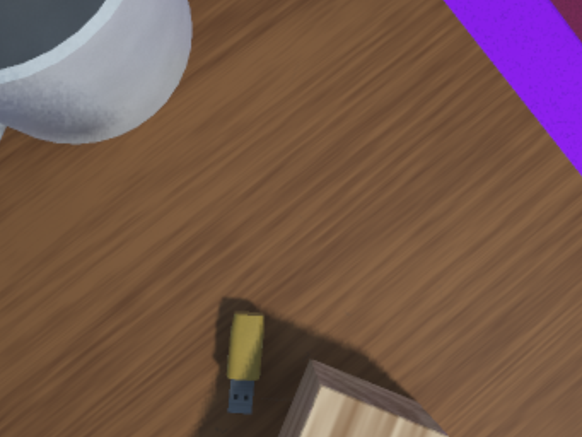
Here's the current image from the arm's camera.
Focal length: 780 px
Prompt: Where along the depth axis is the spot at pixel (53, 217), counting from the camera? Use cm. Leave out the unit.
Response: 27.7

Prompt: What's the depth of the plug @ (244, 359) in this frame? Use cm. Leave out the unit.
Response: 26.6

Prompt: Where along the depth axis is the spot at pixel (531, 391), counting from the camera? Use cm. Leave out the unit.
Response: 28.3

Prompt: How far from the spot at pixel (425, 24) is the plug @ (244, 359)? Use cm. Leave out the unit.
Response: 13.7

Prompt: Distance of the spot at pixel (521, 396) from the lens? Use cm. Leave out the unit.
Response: 28.2

